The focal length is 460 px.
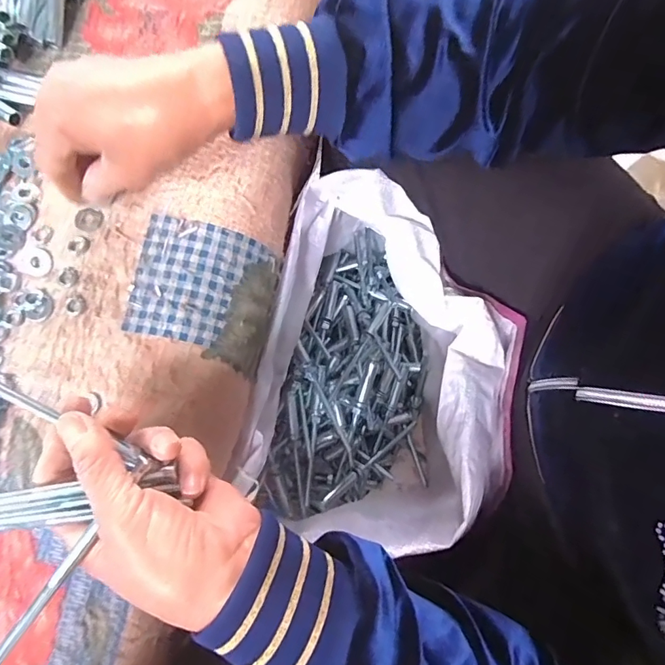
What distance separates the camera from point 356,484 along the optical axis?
1.518ft

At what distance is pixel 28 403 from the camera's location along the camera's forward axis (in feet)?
0.75

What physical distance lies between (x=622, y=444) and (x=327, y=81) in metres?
0.26

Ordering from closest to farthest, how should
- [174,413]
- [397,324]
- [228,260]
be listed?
[174,413] → [228,260] → [397,324]

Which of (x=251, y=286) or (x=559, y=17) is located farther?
(x=251, y=286)

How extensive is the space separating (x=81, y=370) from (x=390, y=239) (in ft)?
0.85

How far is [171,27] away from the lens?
1.200 feet

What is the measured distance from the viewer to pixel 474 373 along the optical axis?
0.38m

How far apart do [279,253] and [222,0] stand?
210mm

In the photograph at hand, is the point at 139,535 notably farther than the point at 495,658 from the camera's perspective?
No

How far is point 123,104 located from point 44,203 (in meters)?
0.13

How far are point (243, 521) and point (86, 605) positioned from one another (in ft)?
0.37

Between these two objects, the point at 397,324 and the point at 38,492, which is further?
the point at 397,324

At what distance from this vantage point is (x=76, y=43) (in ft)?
1.21

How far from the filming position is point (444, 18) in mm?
250

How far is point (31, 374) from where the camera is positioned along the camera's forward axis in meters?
0.30

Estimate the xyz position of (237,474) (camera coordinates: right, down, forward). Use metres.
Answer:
(-0.075, 0.113, 0.365)

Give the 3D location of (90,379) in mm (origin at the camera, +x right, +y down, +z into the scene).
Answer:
(-156, 31, 297)

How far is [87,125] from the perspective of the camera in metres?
0.25

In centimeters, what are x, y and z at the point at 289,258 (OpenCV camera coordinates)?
(-3.6, -6.1, 38.2)

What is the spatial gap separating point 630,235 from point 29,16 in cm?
46.4

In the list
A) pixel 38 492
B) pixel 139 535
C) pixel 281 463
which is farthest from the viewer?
pixel 281 463

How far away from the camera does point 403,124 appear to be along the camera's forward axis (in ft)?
0.94
